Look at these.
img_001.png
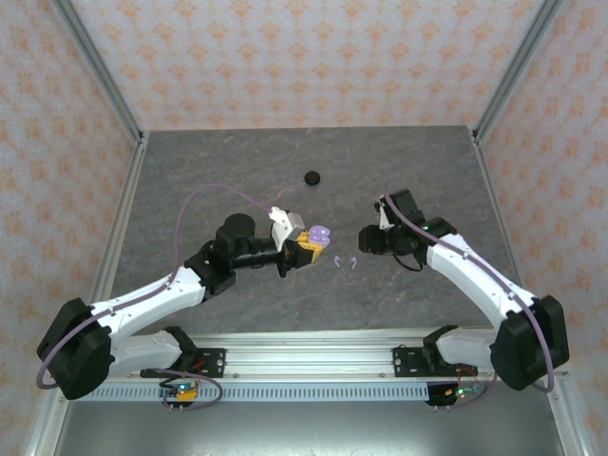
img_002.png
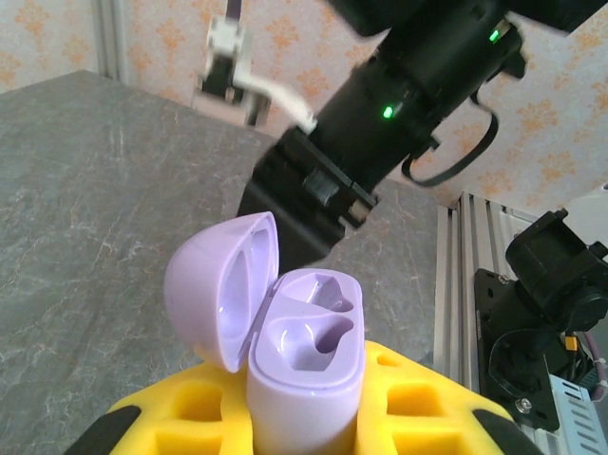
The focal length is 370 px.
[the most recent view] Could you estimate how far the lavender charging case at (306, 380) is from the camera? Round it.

~2 inches.

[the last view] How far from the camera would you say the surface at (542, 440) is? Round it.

~13 inches.

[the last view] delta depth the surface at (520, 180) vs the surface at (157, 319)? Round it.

~11 inches.

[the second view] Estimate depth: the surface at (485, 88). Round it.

~22 inches.

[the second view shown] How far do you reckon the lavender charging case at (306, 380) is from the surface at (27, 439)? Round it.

~12 inches.

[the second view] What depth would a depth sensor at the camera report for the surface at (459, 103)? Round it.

~8 inches.

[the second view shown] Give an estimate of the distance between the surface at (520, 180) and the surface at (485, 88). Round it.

~7 inches.

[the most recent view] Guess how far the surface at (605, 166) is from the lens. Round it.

~23 inches.

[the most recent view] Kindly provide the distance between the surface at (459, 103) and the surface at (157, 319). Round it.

~12 inches.

